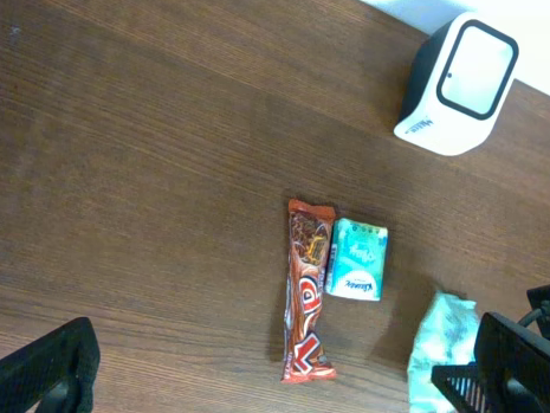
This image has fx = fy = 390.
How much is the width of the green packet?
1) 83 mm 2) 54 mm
2

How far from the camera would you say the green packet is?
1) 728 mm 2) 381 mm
2

